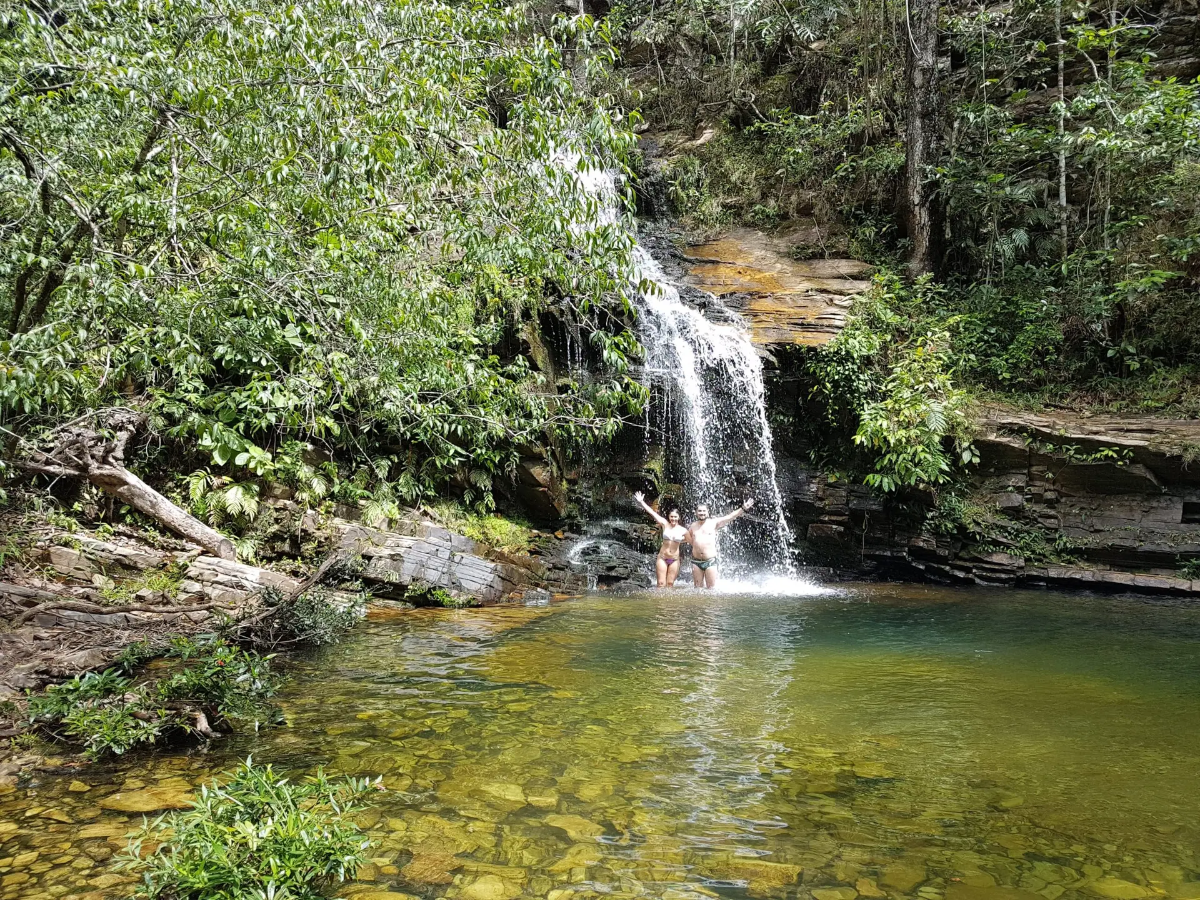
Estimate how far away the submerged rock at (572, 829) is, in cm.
311.3
